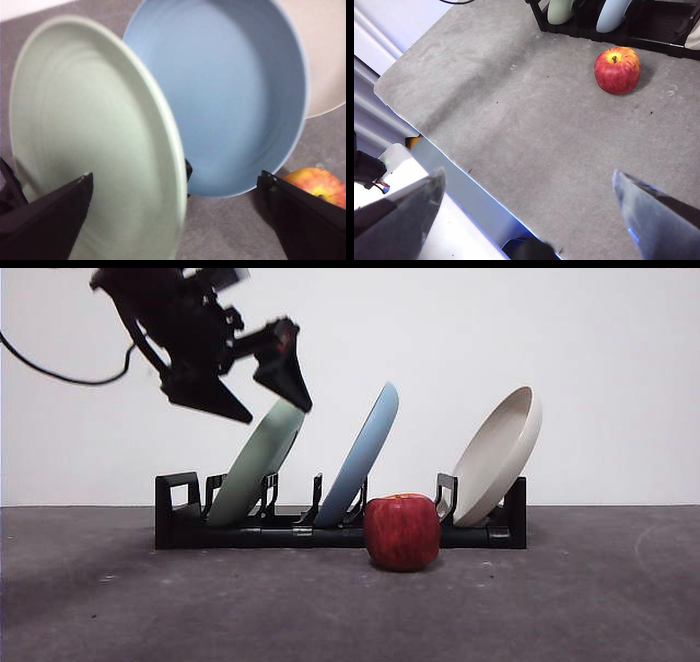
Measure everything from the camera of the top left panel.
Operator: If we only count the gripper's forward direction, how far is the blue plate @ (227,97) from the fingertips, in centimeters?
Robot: Approximately 10.9 centimeters.
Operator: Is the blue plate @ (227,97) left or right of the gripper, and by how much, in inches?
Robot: Right: 1.8 inches.
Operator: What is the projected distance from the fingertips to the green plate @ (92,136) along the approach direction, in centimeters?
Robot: Approximately 6.6 centimeters.
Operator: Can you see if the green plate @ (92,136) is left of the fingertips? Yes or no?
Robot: Yes.
